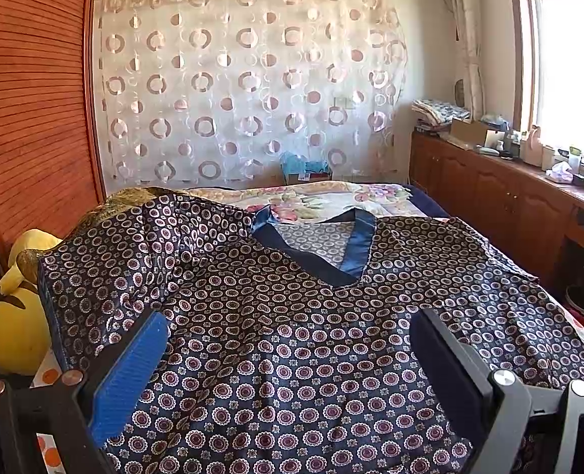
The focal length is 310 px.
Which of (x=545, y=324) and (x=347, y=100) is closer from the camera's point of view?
(x=545, y=324)

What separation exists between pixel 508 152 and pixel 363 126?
105.0 centimetres

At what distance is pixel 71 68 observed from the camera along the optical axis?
813mm

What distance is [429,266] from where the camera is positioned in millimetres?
436

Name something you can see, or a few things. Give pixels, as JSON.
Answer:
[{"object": "slatted wooden wardrobe", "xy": [22, 92]}, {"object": "yellow plush toy", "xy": [12, 329]}, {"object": "blue V-neck band", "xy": [353, 251]}]

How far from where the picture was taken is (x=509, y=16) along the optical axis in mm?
1296

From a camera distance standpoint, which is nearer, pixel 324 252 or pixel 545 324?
pixel 545 324

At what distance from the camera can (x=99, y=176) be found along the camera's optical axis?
3.743 ft

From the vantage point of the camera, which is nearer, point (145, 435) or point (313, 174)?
point (145, 435)

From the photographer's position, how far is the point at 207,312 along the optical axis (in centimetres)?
35.0

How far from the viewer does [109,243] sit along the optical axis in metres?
0.352

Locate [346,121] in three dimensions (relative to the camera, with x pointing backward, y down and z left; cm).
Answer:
(-210.0, -82.6, -39.5)

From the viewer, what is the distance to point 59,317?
262mm

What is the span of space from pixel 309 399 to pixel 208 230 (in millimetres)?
322

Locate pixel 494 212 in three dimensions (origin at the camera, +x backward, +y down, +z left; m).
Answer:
(-1.478, -0.132, -1.140)

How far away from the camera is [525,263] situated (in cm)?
127.2

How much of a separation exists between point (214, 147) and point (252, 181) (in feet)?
1.195

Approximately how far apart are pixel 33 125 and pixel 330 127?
1.854 metres
